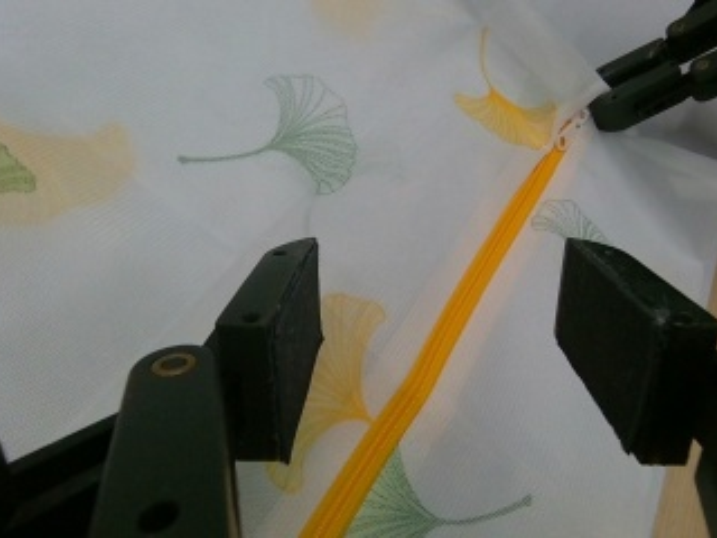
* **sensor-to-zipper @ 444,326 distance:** 17.0 cm
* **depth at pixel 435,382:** 16.1 cm
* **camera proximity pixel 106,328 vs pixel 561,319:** pixel 561,319
